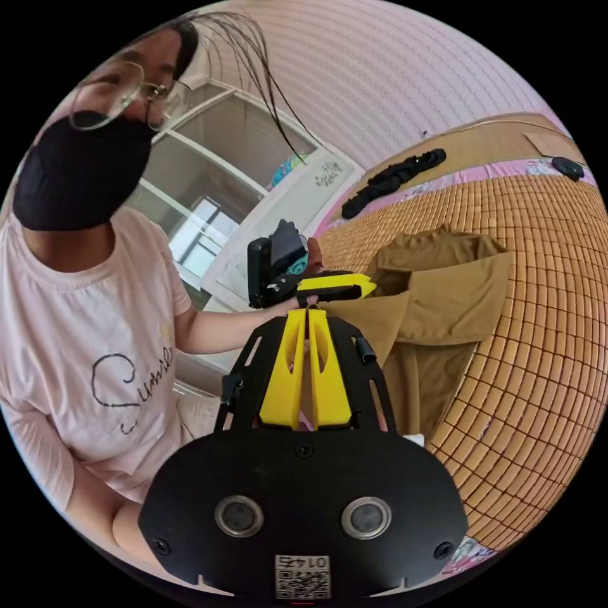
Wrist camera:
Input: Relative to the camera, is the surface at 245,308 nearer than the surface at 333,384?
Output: No.
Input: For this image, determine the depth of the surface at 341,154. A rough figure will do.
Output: 1.4 m.
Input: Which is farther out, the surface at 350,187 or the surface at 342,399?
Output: The surface at 350,187.
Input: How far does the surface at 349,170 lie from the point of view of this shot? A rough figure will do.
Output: 1.5 m.
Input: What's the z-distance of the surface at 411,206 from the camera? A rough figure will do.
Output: 0.6 m.
